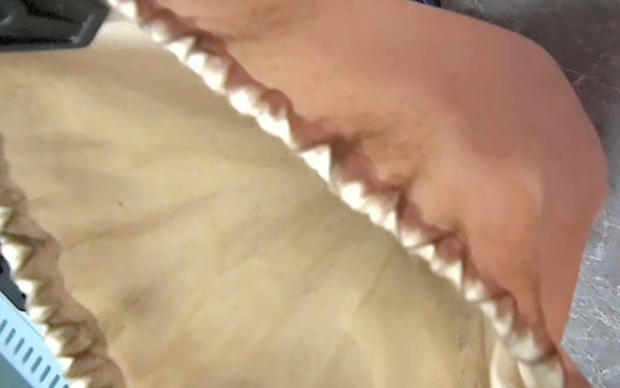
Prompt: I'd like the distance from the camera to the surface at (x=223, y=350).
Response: 152 mm.

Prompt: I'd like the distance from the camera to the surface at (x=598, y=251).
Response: 338 mm.

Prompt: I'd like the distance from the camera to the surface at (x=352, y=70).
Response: 120 mm.

